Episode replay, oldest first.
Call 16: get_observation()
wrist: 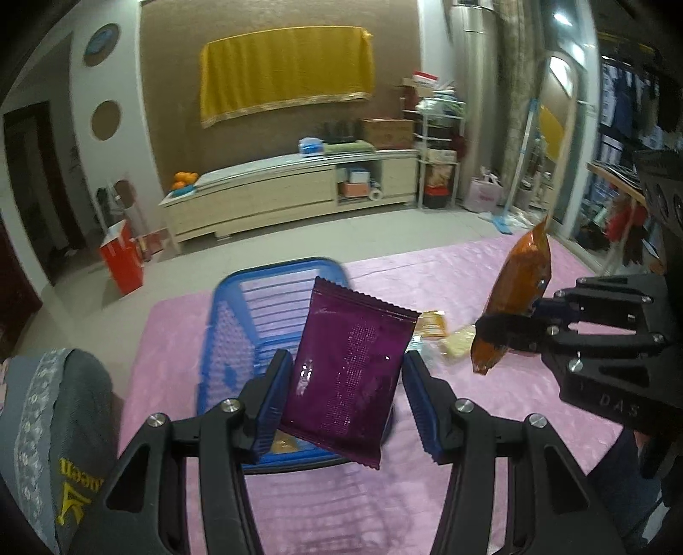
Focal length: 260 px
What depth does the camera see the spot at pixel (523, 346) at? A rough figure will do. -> The camera is 11 cm from the spot at pixel (523, 346).
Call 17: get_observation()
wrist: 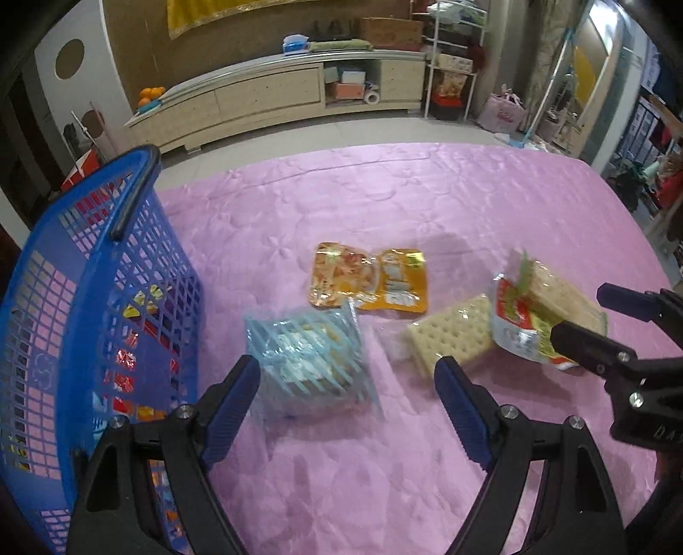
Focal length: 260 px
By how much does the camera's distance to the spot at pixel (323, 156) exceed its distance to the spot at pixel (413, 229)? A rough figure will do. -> The spot at pixel (323, 156) is 7 cm farther back.
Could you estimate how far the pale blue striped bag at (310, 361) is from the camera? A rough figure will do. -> The depth is 14 cm.
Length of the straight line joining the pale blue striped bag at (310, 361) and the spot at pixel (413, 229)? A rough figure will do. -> About 16 cm.
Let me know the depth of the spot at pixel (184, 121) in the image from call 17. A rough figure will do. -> The camera is 100 cm from the spot at pixel (184, 121) in the image from call 17.
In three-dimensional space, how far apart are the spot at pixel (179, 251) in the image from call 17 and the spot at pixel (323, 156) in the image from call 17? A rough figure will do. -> About 22 cm.
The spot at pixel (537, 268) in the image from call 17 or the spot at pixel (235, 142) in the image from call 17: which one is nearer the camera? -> It's the spot at pixel (537, 268) in the image from call 17.
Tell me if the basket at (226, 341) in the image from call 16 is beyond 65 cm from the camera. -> no
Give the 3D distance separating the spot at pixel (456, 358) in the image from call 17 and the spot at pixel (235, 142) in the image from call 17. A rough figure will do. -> I'd say 150 cm.
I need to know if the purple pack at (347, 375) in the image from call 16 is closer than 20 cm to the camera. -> yes
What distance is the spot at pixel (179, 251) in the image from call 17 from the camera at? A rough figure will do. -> It's 17 cm away.
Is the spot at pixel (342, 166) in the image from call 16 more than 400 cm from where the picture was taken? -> no
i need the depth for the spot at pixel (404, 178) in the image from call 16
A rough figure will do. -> Looks like 168 cm.
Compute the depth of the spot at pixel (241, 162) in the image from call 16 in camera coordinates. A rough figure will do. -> Looks like 163 cm.
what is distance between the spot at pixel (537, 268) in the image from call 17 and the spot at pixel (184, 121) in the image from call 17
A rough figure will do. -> They're about 158 cm apart.
